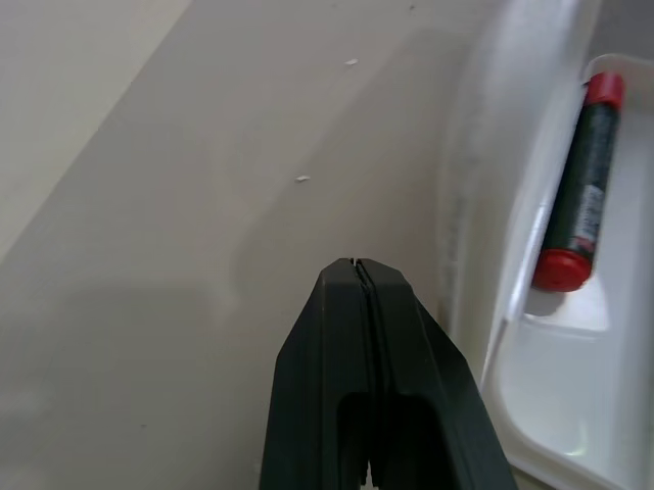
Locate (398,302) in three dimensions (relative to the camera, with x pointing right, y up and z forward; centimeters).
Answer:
(1.3, -1.0, 7.1)

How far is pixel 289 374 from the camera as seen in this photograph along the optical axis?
62mm

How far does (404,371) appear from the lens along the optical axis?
59 millimetres

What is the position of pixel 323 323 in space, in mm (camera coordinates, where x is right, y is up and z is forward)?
(0, -12, 66)

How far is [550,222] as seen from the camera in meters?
0.120

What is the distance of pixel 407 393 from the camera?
57 mm

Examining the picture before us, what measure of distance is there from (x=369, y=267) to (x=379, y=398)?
3.1 centimetres

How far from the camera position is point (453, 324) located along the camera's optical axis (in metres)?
0.085

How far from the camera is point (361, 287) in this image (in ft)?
0.246

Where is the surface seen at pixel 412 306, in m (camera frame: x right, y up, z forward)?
(0.015, -0.011, 0.071)

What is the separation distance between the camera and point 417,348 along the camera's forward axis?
6.3 centimetres

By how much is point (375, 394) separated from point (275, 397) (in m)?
0.015

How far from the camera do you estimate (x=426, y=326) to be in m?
0.070

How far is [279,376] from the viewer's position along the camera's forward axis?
2.48 inches
